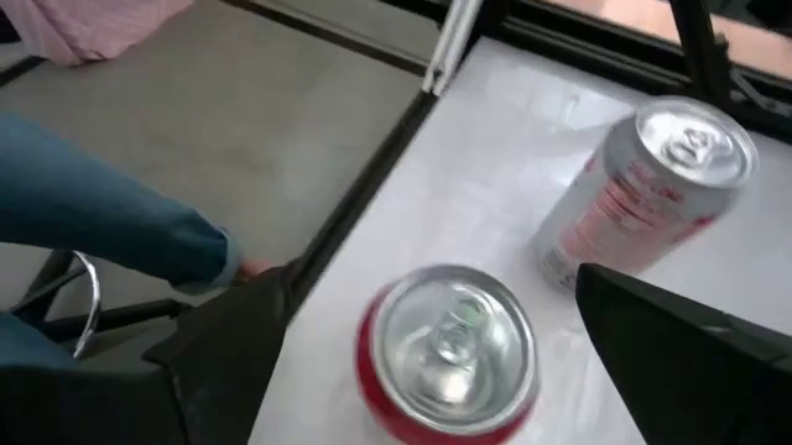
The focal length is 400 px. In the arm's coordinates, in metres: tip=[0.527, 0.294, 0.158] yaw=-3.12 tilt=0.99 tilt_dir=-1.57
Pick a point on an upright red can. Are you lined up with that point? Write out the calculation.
Upright red can: at (452, 352)
Where the gripper would land, going straight down: (425, 326)
Error right in the picture ≈ 0.009 m
Error up in the picture ≈ -0.008 m
Picture right, in the arm's axes = (cos(yaw), sin(yaw)) = (cos(-3.12), sin(-3.12)) = (-1.000, -0.022)
Picture up, in the arm's axes = (-sin(yaw), cos(yaw)) = (0.022, -1.000)
Move = error right × picture right + error up × picture up = 0.009 × (-1.000, -0.022) + (-0.008) × (0.022, -1.000) = (-0.009, 0.008) m
New position = tip + move = (0.527, 0.294) + (-0.009, 0.008) = (0.518, 0.302) m
Distance to move = √((-0.009)² + 0.008²) = 0.012 m
Lined up (within 0.02 m)? 0.012 < 0.02, so yes
